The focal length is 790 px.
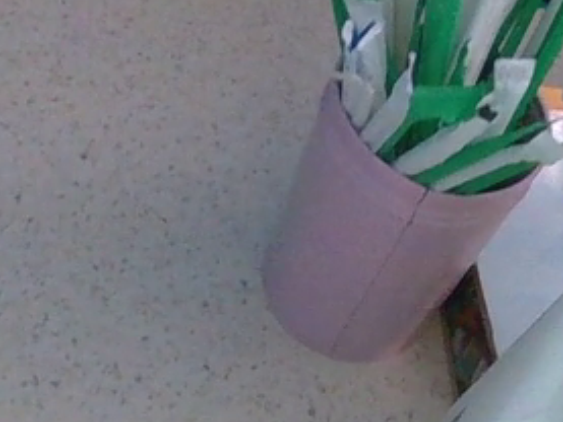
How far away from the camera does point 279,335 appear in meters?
0.44

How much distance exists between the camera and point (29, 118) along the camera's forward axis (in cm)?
49.5

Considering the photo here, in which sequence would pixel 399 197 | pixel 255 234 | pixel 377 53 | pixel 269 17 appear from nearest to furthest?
pixel 377 53 < pixel 399 197 < pixel 255 234 < pixel 269 17

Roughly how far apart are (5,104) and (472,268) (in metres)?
0.30

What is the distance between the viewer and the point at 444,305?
46.4 centimetres

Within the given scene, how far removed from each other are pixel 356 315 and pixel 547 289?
13.5 centimetres

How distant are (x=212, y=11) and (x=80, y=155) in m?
0.17

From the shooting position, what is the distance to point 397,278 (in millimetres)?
371

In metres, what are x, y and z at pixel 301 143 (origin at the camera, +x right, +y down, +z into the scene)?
(0.014, -0.045, 0.531)

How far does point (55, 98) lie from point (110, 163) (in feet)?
0.20

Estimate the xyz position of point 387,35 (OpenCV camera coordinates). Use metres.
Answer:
(0.042, -0.069, 0.313)

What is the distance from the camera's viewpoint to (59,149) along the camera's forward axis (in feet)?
1.60

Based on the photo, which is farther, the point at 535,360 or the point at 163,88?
the point at 163,88

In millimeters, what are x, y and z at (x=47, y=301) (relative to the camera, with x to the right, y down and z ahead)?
(-124, 48, 425)

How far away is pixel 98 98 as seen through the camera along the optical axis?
0.52 meters

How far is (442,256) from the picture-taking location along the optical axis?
358mm

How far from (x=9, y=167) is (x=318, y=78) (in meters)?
0.22

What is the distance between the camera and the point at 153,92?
0.53 meters

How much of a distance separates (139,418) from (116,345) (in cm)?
4.2

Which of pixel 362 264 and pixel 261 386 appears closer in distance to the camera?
pixel 362 264

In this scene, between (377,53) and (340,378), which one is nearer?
(377,53)

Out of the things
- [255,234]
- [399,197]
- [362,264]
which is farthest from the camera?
[255,234]

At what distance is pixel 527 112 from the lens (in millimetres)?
364
